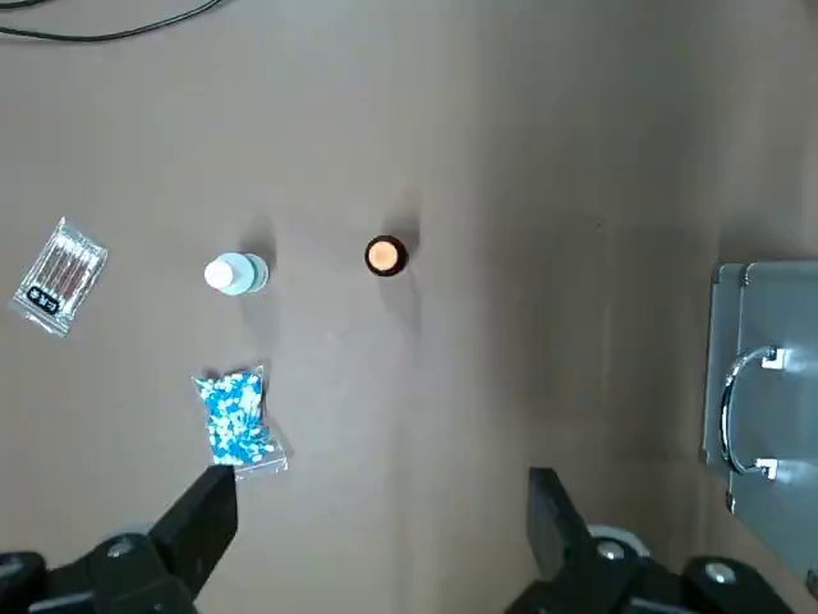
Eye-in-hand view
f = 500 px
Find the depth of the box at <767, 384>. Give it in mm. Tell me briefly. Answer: Depth: 433 millimetres.
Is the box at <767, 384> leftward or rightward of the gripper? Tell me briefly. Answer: Right, no doubt.
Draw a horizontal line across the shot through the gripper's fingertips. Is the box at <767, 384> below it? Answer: No.
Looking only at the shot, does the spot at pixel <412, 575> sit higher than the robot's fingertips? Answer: No.
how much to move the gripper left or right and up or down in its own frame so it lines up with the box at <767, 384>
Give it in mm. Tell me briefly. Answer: It's 317 millimetres to the right and 46 millimetres down.
